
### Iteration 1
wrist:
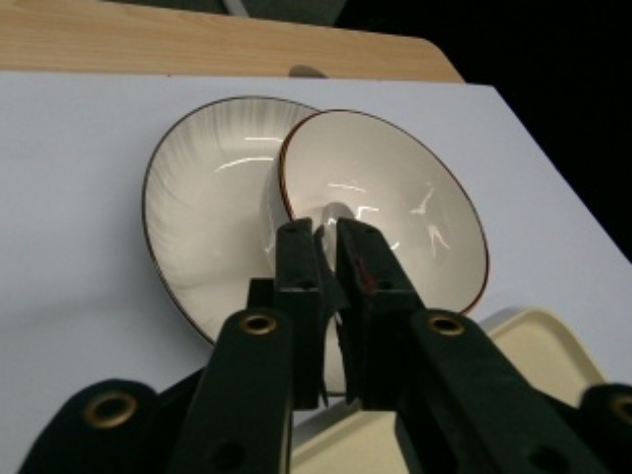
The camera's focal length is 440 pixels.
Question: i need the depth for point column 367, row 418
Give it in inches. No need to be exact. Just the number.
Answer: 9

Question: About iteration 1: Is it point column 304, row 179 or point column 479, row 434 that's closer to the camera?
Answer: point column 479, row 434

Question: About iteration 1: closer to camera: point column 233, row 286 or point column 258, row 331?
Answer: point column 258, row 331


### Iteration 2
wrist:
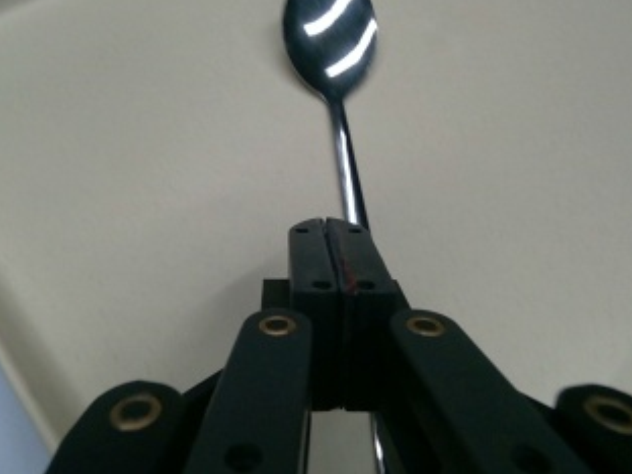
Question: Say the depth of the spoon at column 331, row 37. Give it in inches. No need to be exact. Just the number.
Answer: 6

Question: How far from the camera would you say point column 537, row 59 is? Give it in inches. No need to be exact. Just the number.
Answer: 7

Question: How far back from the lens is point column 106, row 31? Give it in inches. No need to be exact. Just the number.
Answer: 7

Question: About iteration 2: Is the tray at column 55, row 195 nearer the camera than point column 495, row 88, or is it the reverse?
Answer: tray at column 55, row 195

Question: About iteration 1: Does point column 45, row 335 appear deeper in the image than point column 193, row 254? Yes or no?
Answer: no

